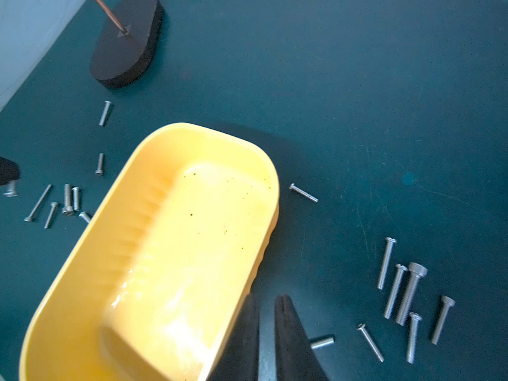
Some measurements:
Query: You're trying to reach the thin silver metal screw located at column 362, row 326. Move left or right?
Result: Right
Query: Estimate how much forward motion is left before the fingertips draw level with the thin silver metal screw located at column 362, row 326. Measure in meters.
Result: 0.053 meters
